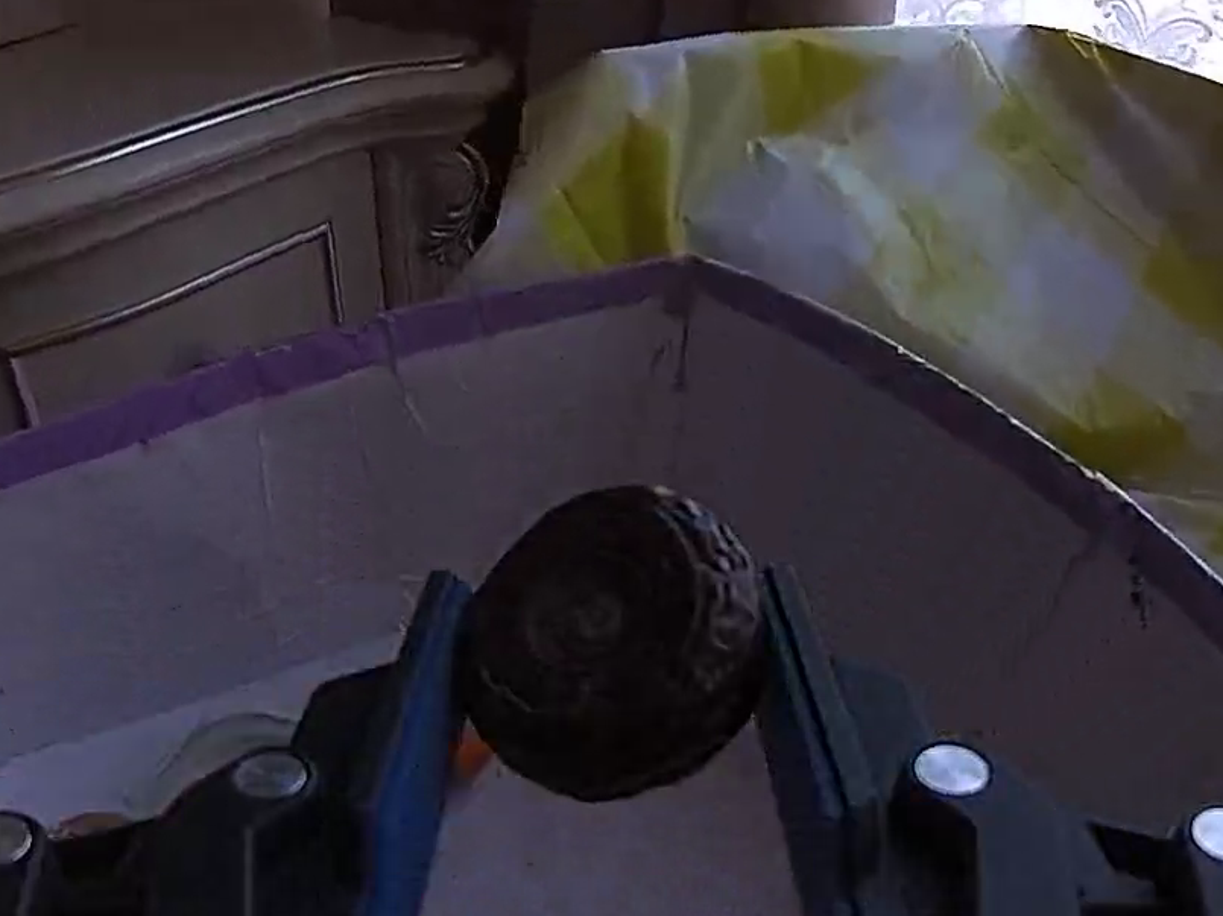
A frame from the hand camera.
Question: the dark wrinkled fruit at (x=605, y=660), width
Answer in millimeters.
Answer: about 35 mm

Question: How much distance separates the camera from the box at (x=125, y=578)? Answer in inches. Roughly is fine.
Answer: about 10 in

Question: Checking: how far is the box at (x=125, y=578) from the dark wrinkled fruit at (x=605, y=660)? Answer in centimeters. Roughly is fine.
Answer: about 21 cm

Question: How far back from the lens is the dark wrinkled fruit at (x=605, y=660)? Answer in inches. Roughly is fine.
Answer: about 4 in

